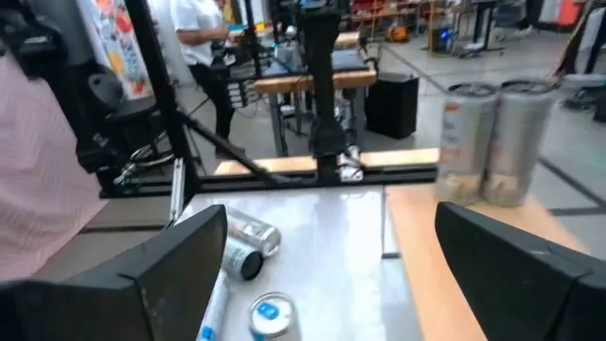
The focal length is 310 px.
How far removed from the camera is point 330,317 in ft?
1.503

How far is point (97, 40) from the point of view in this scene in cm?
260.1

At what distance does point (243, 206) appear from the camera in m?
0.754

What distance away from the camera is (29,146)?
6.006ft

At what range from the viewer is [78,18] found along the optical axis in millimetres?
2405

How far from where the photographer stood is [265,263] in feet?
1.874

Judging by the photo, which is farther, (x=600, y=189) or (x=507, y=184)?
(x=600, y=189)

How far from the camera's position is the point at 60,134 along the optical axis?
2.028 meters

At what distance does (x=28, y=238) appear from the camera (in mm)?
1830

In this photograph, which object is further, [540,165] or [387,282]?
[540,165]

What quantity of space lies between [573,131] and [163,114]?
3381mm

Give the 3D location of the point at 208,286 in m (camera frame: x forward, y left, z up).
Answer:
(0.091, 0.028, -0.035)

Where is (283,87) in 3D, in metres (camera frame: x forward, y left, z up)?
(2.000, 0.120, 0.530)

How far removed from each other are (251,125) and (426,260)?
3.287 m

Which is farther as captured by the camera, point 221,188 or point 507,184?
point 221,188

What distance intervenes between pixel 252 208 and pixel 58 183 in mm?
1976

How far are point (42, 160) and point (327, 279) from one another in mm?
2184

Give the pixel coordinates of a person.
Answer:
(199, 38)
